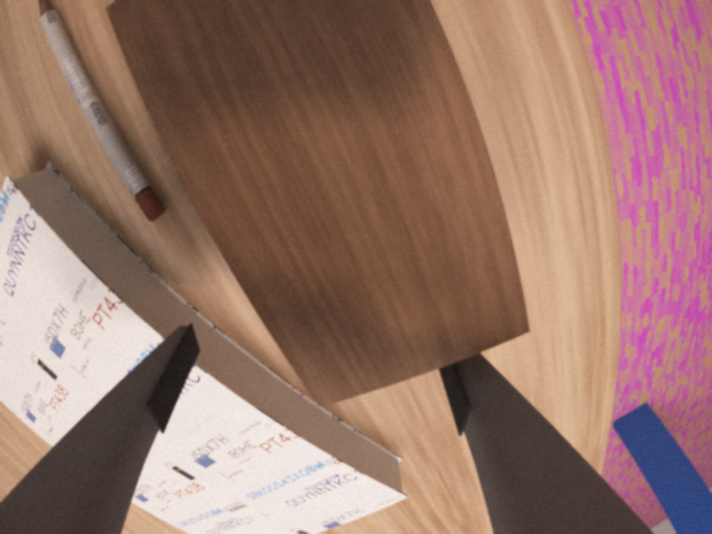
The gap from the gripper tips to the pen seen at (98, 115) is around 0.102 meters.
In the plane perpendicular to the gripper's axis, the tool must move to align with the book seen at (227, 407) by 0.034 meters to the left and 0.036 meters down.
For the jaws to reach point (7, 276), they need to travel 0.125 meters to the left, 0.017 meters up and 0.008 meters forward.
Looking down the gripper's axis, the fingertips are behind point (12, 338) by 0.007 meters.
